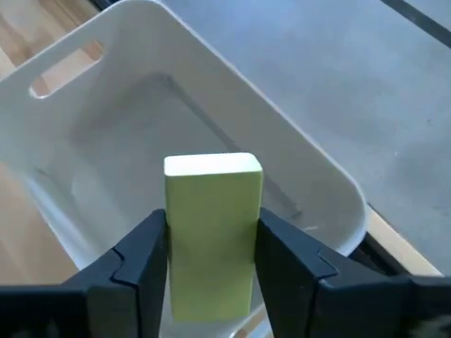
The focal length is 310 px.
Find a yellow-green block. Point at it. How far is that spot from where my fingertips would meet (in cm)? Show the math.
Where the fingertips would meet: at (210, 221), depth ≈ 10.9 cm
Yellow-green block: at (215, 179), depth ≈ 8.9 cm
Ahead = object depth − fingertip depth = 8.9 − 10.9 = -2.0 cm
Right of the fingertips ≈ 0.0 cm
Down from the fingertips ≈ -1.6 cm
Distance = √(ahead² + right² + down²) = √((-2.0)² + 0.0² + (-1.6)²) = 2.6 cm
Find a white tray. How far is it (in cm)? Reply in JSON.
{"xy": [161, 102], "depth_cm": 25.8}
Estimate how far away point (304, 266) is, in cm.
6.6
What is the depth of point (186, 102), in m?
0.254
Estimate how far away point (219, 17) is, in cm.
128.8
